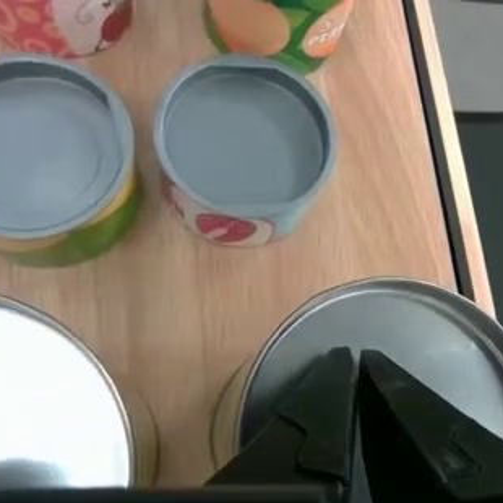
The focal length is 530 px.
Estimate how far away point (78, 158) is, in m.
0.170
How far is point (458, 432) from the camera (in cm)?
7.0
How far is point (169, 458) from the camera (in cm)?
18.2
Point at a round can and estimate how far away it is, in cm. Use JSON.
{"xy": [288, 31], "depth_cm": 20.1}
